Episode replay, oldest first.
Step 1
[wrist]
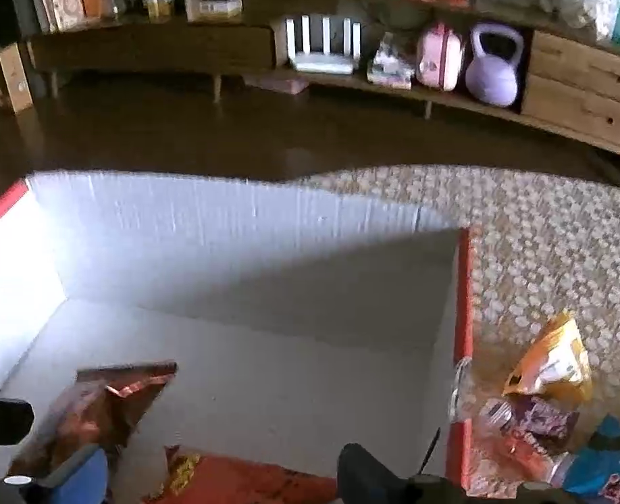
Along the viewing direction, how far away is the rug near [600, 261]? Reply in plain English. The camera's distance to the rug near [600, 261] comes out to 16 inches.
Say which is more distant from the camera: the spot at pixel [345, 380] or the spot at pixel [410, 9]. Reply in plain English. Between the spot at pixel [410, 9] and the spot at pixel [345, 380], the one that lies farther from the camera is the spot at pixel [410, 9].
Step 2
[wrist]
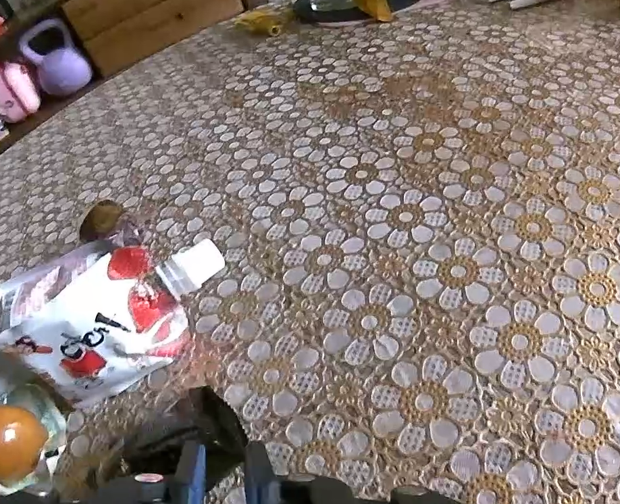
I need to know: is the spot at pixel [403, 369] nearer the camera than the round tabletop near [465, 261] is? Yes.
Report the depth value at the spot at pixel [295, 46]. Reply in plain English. From the lens, the spot at pixel [295, 46] is about 17 inches away.
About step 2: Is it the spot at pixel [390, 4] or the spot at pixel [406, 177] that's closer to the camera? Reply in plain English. From the camera's viewpoint, the closer of the spot at pixel [390, 4] and the spot at pixel [406, 177] is the spot at pixel [406, 177].
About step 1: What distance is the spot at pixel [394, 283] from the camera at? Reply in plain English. From the lens, the spot at pixel [394, 283] is about 11 inches away.
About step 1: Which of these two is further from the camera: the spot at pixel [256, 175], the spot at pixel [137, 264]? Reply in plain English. From the camera's viewpoint, the farther of the spot at pixel [256, 175] and the spot at pixel [137, 264] is the spot at pixel [256, 175].
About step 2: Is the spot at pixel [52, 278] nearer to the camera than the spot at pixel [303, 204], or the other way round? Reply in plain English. Comparing the spot at pixel [303, 204] and the spot at pixel [52, 278], the smaller distance from the camera belongs to the spot at pixel [52, 278].
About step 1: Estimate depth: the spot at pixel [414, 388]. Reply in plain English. Relative to the camera, the spot at pixel [414, 388] sits at a depth of 12 inches.
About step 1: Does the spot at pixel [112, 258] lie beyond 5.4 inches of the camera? Yes.
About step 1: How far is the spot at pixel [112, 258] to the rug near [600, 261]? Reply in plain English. In the real scene, the spot at pixel [112, 258] and the rug near [600, 261] are separated by 16 inches, point to point.
